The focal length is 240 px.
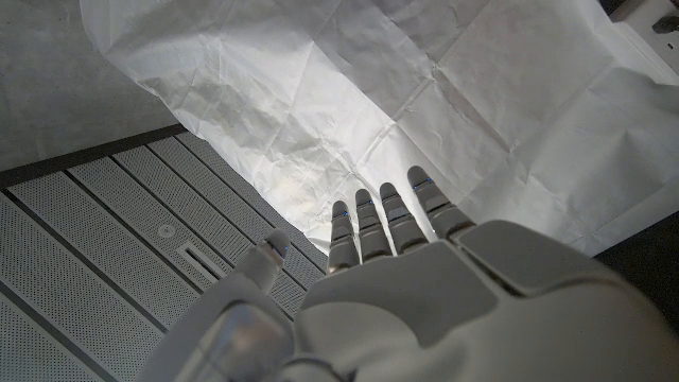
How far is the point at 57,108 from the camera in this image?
1.033 m

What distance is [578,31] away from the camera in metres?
0.425

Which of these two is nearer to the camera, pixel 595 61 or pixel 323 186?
pixel 595 61

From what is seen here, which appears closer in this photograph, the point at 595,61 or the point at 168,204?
the point at 595,61

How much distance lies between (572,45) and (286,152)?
648 millimetres

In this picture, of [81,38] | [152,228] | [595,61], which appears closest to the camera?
[595,61]

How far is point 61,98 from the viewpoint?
1019 millimetres

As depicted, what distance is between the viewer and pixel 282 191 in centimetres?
77.0

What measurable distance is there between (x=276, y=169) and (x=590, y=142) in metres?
0.732

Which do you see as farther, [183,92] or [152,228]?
[152,228]

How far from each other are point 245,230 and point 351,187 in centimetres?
108.1

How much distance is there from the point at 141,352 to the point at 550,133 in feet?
4.740

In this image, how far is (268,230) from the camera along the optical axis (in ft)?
5.335

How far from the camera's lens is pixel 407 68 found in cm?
48.1

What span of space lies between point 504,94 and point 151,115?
1818 millimetres

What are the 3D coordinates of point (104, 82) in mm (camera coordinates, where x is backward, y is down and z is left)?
(-1122, -502, 1093)

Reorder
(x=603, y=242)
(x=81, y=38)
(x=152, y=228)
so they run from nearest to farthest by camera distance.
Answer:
(x=603, y=242), (x=81, y=38), (x=152, y=228)

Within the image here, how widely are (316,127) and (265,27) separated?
24.1cm

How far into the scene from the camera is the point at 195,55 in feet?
2.259

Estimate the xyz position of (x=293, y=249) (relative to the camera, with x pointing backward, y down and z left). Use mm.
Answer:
(-1630, 335, 282)

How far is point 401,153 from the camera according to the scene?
0.529m

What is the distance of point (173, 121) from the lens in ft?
5.535

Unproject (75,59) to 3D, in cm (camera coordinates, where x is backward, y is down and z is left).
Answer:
(-97.4, -52.0, 106.7)
